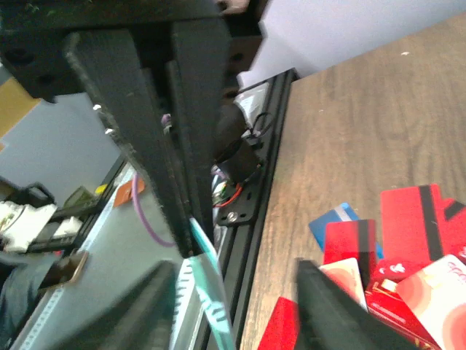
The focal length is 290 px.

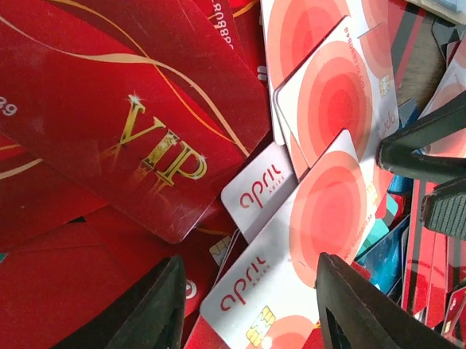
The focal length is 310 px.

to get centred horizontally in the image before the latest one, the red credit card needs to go left.
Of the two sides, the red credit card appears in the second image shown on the left.
